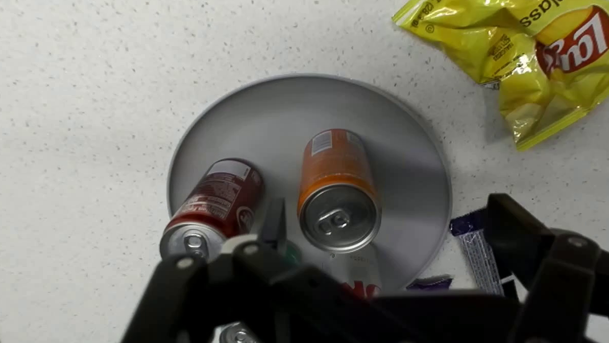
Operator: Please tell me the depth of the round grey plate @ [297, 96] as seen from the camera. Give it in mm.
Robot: 311
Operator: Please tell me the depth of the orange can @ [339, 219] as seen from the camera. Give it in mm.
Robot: 239
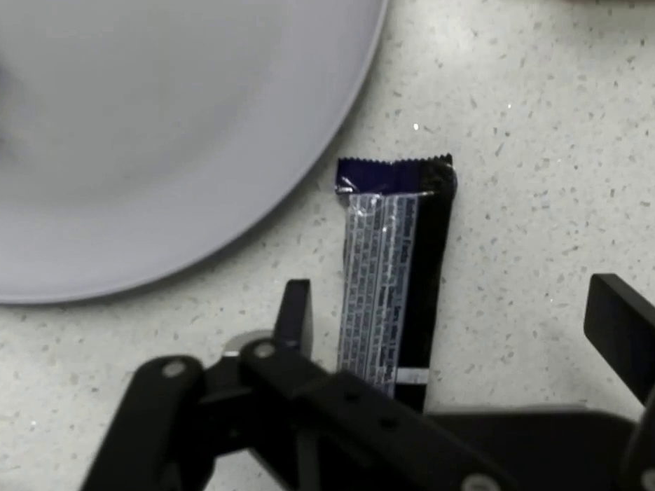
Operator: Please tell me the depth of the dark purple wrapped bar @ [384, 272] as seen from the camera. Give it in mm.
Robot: 192
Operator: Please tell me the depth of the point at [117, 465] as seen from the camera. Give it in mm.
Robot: 86
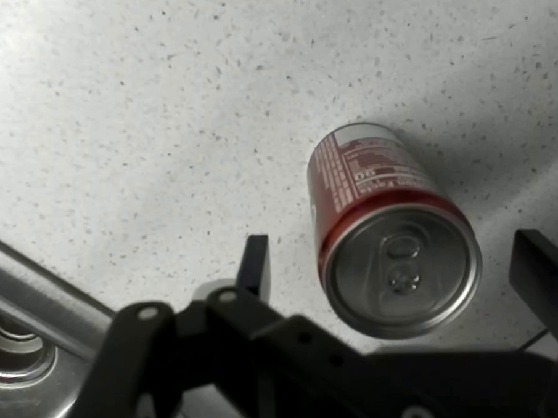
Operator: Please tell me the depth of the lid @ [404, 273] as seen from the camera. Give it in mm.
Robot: 150
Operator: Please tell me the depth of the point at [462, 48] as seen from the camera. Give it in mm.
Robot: 215
